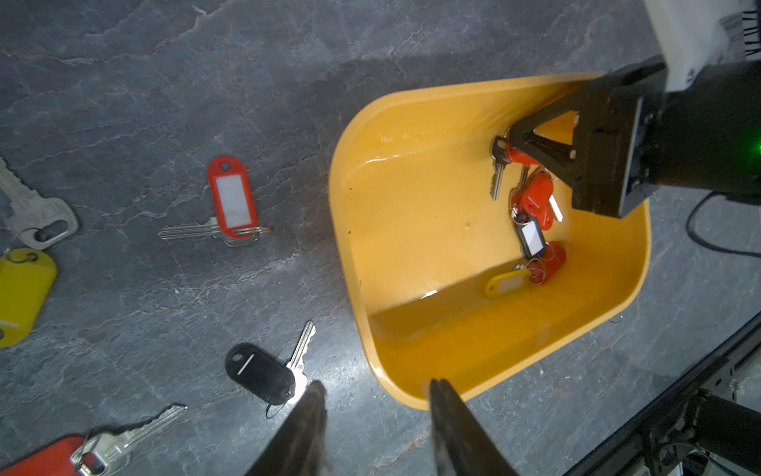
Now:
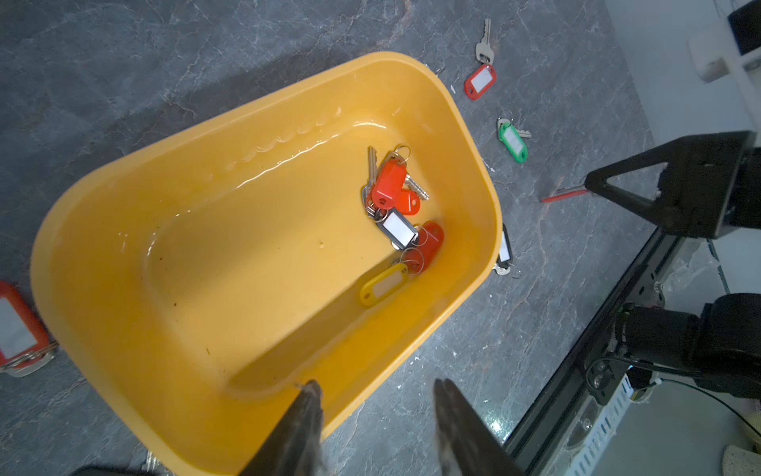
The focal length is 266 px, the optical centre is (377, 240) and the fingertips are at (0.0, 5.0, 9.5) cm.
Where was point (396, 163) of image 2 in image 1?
[546, 178]
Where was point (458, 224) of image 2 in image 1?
[588, 253]
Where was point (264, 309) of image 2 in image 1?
[410, 266]
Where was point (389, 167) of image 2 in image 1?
[540, 179]
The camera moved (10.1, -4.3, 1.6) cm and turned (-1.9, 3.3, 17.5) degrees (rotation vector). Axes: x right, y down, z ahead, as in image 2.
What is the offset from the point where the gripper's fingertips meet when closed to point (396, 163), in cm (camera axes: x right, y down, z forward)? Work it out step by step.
Match in image 1: (546, 178)
Lens distortion: small
Corrected for the turn = (546, 178) rotated by (1.9, -3.3, -17.5) degrees = (500, 126)
Shift in x = 500 - 396 = 104 px
Pixels from centre = 500 - 377 = 123 px
Depth = (focal length * move right - pixels from centre * move ahead) / shift = (266 * 10.1 - 123 * 1.6) / 104 = (2686.6 - 196.8) / 104 = 2489.8 / 104 = 23.9 cm
Right of the camera ~ 1.7 cm
Down from the camera ~ -6.4 cm
Offset = (right, down, depth) - fingertips = (1.7, -6.4, 23.9) - (0.0, 5.0, 9.5) = (1.7, -11.4, 14.4) cm
Between the fingers? no
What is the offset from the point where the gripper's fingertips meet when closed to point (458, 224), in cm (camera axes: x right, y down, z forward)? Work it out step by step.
Match in image 1: (588, 253)
Lens distortion: small
Corrected for the turn = (588, 253) rotated by (1.9, -3.3, -17.5) degrees = (558, 185)
Shift in x = 558 - 458 = 100 px
Pixels from centre = 558 - 377 = 181 px
Depth = (focal length * move right - pixels from centre * move ahead) / shift = (266 * 10.1 - 181 * 1.6) / 100 = (2686.6 - 289.6) / 100 = 2397 / 100 = 24.0 cm
Right of the camera = (x - centre x) * depth / focal length = (458 - 377) * 24.0 / 266 = 7.3 cm
Down from the camera = (y - centre y) * depth / focal length = (224 - 240) * 24.0 / 266 = -1.4 cm
Offset = (right, down, depth) - fingertips = (7.3, -1.4, 24.0) - (0.0, 5.0, 9.5) = (7.3, -6.4, 14.5) cm
Between the fingers? no
